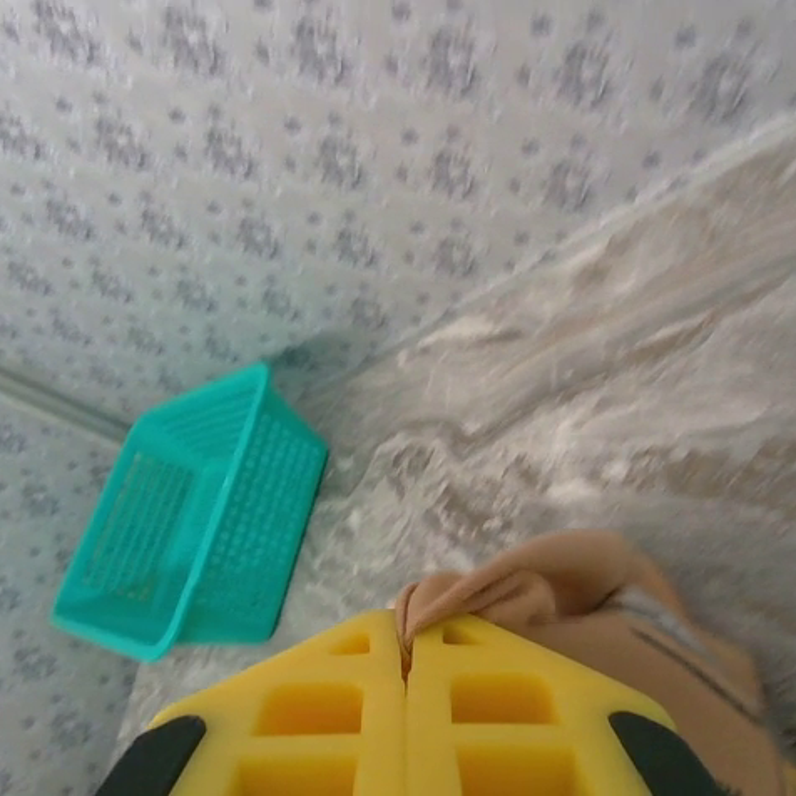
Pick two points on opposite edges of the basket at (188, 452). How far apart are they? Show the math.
Actual size: about 25.5 cm
Edge pixels: (148, 659), (260, 365)
Apparent size = sqrt((260 - 148)^2 + (659 - 365)^2) = 315 px
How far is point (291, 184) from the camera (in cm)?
51.9
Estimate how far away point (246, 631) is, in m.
0.55
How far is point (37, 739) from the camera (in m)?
0.70
